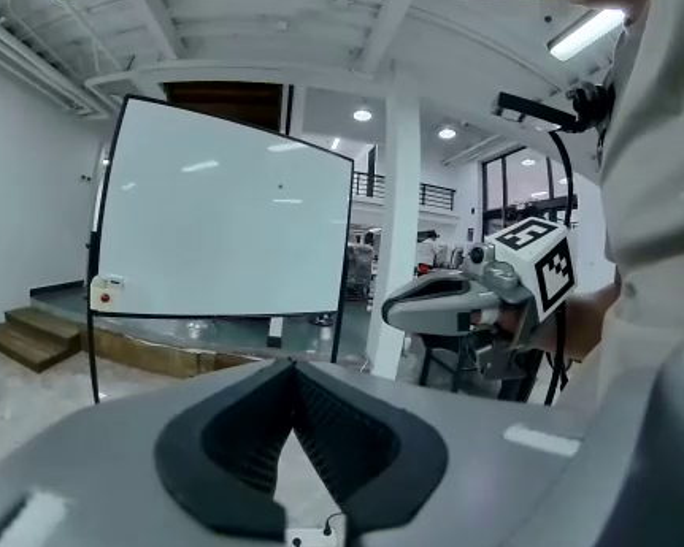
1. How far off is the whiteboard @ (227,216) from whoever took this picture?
90.9 cm.
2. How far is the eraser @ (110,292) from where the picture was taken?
58.0 cm.
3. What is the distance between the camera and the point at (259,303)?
106.6 cm.
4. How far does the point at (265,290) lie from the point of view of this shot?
107.9 cm.
